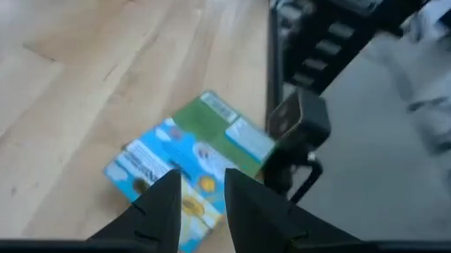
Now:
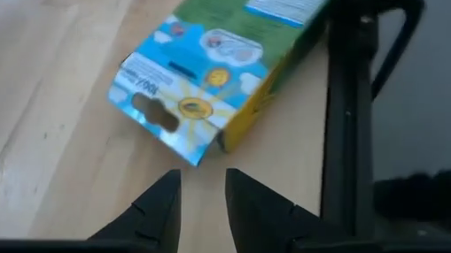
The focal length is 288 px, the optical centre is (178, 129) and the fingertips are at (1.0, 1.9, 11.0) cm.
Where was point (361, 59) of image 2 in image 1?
[282, 190]
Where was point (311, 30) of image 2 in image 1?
[264, 166]
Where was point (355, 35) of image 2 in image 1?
[281, 174]
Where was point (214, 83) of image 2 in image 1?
[205, 188]
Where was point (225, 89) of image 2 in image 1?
[213, 195]
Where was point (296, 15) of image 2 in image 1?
[257, 152]
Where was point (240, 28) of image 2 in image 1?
[222, 149]
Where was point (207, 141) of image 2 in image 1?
[200, 237]
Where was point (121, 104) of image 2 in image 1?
[120, 183]
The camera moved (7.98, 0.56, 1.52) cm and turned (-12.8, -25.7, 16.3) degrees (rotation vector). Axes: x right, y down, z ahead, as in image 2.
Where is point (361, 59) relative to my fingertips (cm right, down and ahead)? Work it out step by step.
Match in image 1: (282, 190)
Lens distortion: small
With the camera's turn undone = (282, 190) rotated by (12.8, 25.7, -16.3) degrees = (476, 69)
Disparity in x = 476 − 361 = 115 px
Pixels from centre = 476 − 178 = 298 px
Depth = (focal length × move right − pixels from centre × move ahead) / disparity = (288 × 7.98 − 298 × 1.52) / 115 = (2298.24 − 452.96) / 115 = 1845.28 / 115 = 16.0 cm
Right of the camera = (x − centre x) × depth / focal length = (361 − 178) × 16.0 / 288 = 10.2 cm
Down from the camera = (y − centre y) × depth / focal length = (59 − 129) × 16.0 / 288 = -3.9 cm
From the fingertips = (right, down, depth) − fingertips = (10.2, -3.9, 16.0) − (1.0, 1.9, 11.0) = (9.2, -5.8, 5.0) cm
Is that point where the fingertips would close? no
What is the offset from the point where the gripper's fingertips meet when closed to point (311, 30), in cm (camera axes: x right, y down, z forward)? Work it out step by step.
Match in image 1: (264, 166)
Lens distortion: small
With the camera's turn undone = (264, 166) rotated by (12.8, 25.7, -16.3) degrees = (440, 46)
Disparity in x = 440 − 311 = 129 px
Pixels from centre = 440 − 178 = 262 px
Depth = (focal length × move right − pixels from centre × move ahead) / disparity = (288 × 7.98 − 262 × 1.52) / 129 = (2298.24 − 398.24) / 129 = 1900 / 129 = 14.7 cm
Right of the camera = (x − centre x) × depth / focal length = (311 − 178) × 14.7 / 288 = 6.8 cm
Down from the camera = (y − centre y) × depth / focal length = (30 − 129) × 14.7 / 288 = -5.1 cm
From the fingertips = (right, down, depth) − fingertips = (6.8, -5.1, 14.7) − (1.0, 1.9, 11.0) = (5.8, -7.0, 3.7) cm
Is that point where the fingertips would close? no
